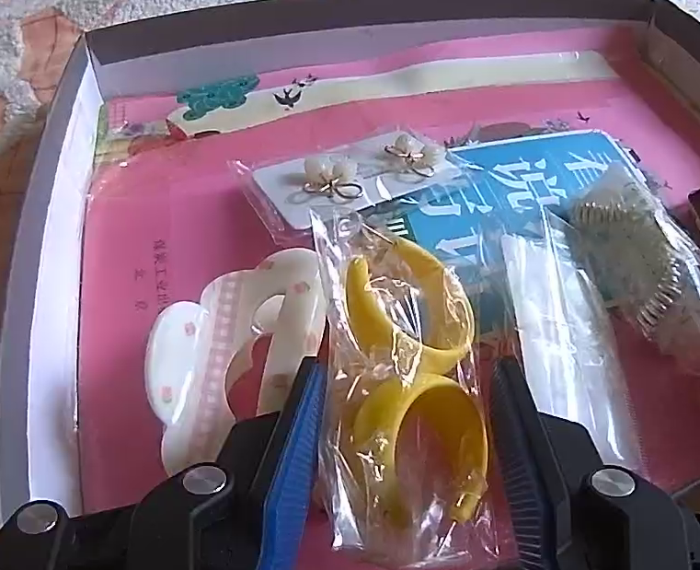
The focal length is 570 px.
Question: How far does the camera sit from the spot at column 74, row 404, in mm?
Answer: 148

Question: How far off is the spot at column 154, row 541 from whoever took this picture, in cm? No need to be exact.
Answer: 7

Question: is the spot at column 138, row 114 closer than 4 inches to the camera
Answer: no

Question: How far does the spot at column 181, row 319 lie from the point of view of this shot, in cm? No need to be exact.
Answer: 13

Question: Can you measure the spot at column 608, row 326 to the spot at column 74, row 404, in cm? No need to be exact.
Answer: 16

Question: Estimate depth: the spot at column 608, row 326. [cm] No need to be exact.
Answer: 16

